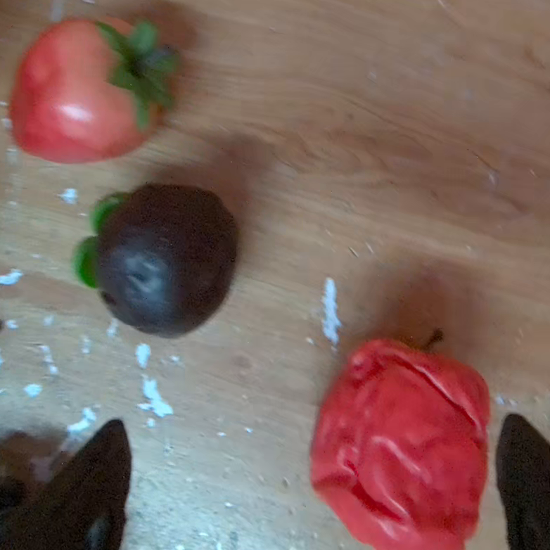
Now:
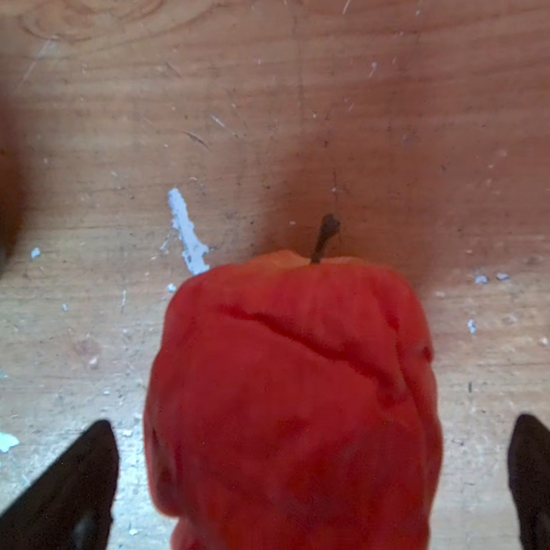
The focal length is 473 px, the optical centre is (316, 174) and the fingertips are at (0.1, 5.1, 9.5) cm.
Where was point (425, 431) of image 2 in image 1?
[485, 464]
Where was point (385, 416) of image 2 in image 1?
[475, 447]
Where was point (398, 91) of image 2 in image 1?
[478, 268]
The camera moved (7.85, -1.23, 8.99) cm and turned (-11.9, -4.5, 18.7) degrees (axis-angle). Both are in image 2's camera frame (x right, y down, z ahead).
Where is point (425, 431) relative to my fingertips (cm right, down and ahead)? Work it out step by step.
Match in image 1: (485, 464)
Lens distortion: small
Without the rotation = (485, 464) rotated by (11.9, 4.5, -18.7) degrees = (577, 283)
Parallax in x = 577 − 425 = 152 px
Pixels from centre = 577 − 316 = 261 px
Depth = (focal length × move right − pixels from centre × move ahead) / parallax = (473 × 7.85 − 261 × 8.99) / 152 = (3713.05 − 2346.39) / 152 = 1366.66 / 152 = 9.0 cm
Right of the camera ≈ 2.1 cm
Down from the camera ≈ 4.5 cm
From the fingertips = (right, down, depth) − fingertips = (2.1, 4.5, 9.0) − (0.1, 5.1, 9.5) = (2.0, -0.6, -0.5) cm
Between the fingers? maybe
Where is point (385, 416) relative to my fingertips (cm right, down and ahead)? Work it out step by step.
Match in image 1: (475, 447)
Lens distortion: small
Without the rotation = (475, 447) rotated by (11.9, 4.5, -18.7) degrees = (564, 271)
Parallax in x = 564 − 385 = 179 px
Pixels from centre = 564 − 316 = 248 px
Depth = (focal length × move right − pixels from centre × move ahead) / parallax = (473 × 7.85 − 248 × 8.99) / 179 = (3713.05 − 2229.52) / 179 = 1483.53 / 179 = 8.3 cm
Right of the camera ≈ 1.2 cm
Down from the camera ≈ 3.9 cm
From the fingertips = (right, down, depth) − fingertips = (1.2, 3.9, 8.3) − (0.1, 5.1, 9.5) = (1.1, -1.2, -1.2) cm
Between the fingers? maybe
